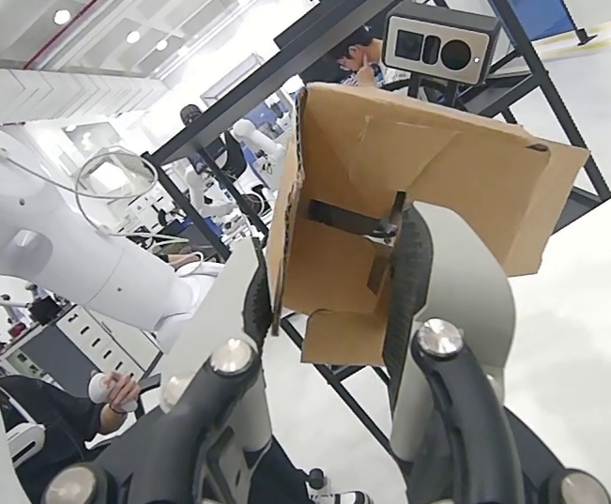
the spot at pixel (10,227) depth value ... 453 mm.
sensor-to-spot at pixel (352,228) distance ... 141 mm.
camera depth of the spot at pixel (122,125) ... 5438 mm.
camera-to-spot at pixel (417,438) distance ... 87 mm.
z offset the spot at pixel (151,97) from the spot at pixel (297,435) ... 4005 mm.
